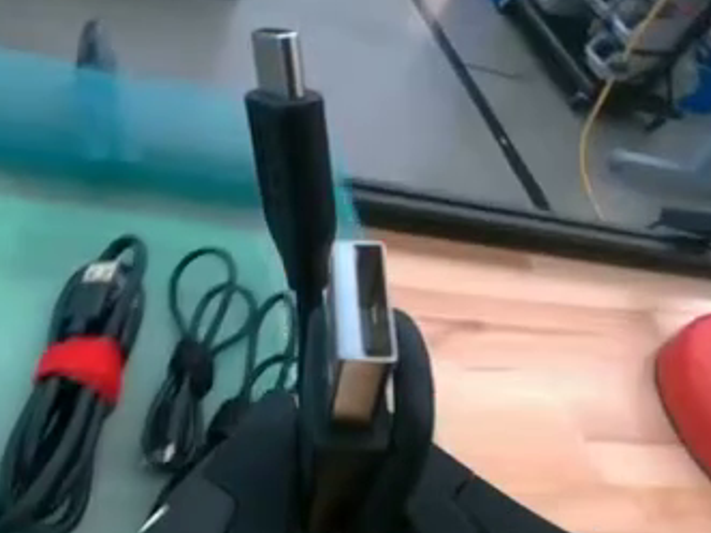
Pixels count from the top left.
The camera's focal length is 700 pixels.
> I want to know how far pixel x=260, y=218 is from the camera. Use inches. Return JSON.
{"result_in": 13.9}
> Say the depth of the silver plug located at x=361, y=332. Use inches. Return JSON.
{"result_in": 2.7}
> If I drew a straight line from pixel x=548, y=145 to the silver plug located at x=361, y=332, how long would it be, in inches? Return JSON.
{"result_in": 110.5}
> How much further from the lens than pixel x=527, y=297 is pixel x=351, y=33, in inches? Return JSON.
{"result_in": 93.3}
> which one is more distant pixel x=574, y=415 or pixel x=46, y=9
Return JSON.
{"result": "pixel x=46, y=9"}
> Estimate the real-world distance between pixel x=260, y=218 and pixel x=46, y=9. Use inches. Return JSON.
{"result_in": 80.8}
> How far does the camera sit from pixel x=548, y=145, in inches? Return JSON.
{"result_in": 108.1}
